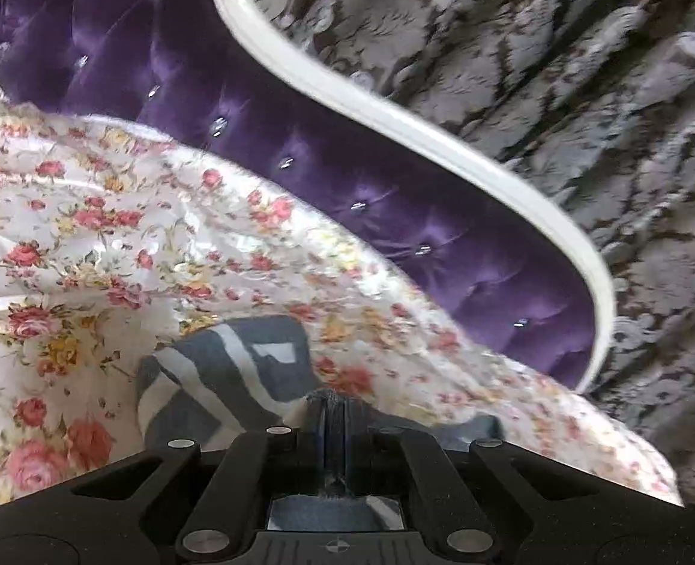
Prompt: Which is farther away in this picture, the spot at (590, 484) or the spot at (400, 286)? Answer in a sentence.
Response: Of the spot at (590, 484) and the spot at (400, 286), the more remote from the camera is the spot at (400, 286).

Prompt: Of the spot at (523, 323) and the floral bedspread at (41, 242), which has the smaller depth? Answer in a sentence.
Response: When the spot at (523, 323) and the floral bedspread at (41, 242) are compared by distance to the camera, the closer is the floral bedspread at (41, 242).

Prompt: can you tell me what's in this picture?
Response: a black gripper is at a grey and white striped cloth on a bed with a floral cover, with a purple tufted headboard and a patterned curtain behind it.

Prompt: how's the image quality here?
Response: a bit soft and grainy

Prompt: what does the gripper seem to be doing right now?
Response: picking up or handling a striped cloth

